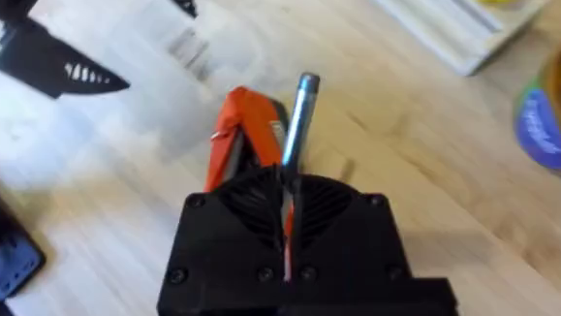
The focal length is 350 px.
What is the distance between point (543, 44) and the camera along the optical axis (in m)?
0.410

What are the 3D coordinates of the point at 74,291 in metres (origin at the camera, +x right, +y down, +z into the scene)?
(-0.241, 0.156, 0.418)

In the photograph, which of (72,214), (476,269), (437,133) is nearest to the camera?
(476,269)

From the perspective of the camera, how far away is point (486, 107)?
401 mm

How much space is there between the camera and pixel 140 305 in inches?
15.89

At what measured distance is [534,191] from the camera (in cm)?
37.4

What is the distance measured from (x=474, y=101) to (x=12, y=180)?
58.1cm

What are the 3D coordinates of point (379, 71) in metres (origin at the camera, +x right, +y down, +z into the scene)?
(0.120, -0.106, 0.429)

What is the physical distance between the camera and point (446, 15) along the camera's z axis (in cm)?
39.9

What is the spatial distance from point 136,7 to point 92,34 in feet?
0.235

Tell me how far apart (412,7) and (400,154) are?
7.22 inches

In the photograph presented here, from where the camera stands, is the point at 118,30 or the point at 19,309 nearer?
the point at 19,309

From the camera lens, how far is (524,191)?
37.5 centimetres

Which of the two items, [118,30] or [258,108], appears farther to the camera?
[118,30]

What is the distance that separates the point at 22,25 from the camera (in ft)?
0.920

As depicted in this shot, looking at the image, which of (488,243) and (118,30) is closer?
(488,243)

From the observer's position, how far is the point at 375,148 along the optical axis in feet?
1.333

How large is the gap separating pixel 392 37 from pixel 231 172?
265mm

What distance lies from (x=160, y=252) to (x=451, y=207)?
329 mm

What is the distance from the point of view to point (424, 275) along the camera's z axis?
14.99 inches

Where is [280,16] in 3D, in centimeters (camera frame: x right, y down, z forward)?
(0.0, -18.6, 46.4)

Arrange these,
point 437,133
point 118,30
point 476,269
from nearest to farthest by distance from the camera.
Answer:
point 476,269 → point 437,133 → point 118,30

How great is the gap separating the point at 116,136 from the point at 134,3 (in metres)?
0.196
